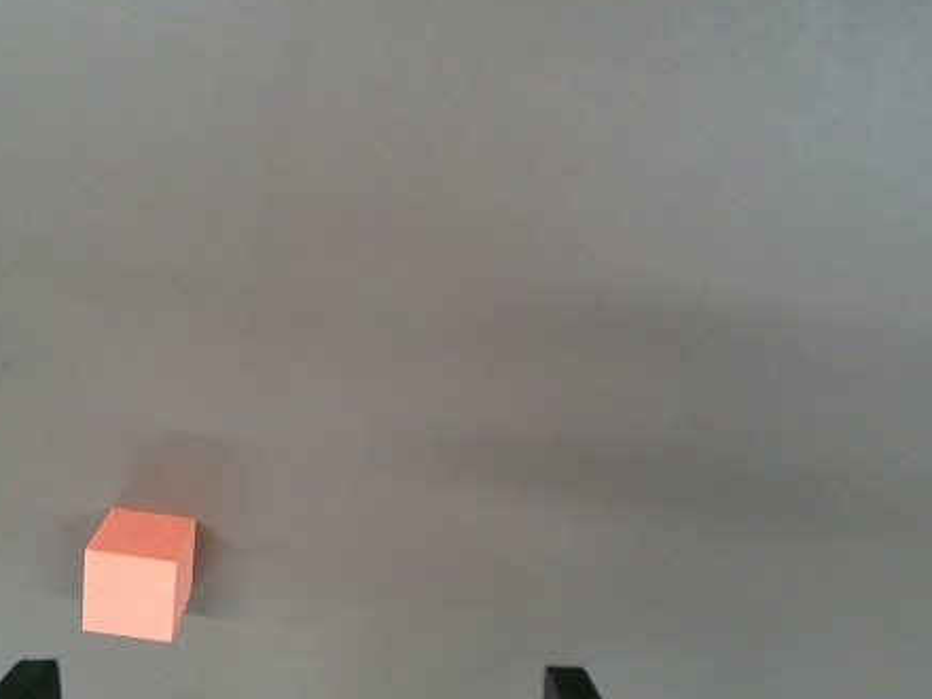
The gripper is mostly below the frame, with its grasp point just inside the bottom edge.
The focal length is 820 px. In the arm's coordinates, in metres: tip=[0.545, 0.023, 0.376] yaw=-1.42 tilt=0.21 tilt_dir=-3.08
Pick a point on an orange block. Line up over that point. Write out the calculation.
Orange block: at (138, 575)
Where the gripper would land: (351, 283)
Offset right in the picture ≈ -0.138 m
Offset up in the picture ≈ -0.177 m
Picture right, in the arm's axes = (cos(yaw), sin(yaw)) = (cos(-1.42), sin(-1.42)) = (0.150, -0.989)
Picture up, in the arm's axes = (-sin(yaw), cos(yaw)) = (0.989, 0.150)
Move = offset right * picture right + offset up * picture up = -0.138 * (0.150, -0.989) + (-0.177) * (0.989, 0.150) = (-0.196, 0.110) m
Target = tip + move = (0.545, 0.023) + (-0.196, 0.110) = (0.349, 0.133) m
Length of the move = sqrt((-0.196)^2 + 0.110^2) = 0.225 m
Lined up before the move (within 0.02 m)? 0.225 >= 0.02, so no
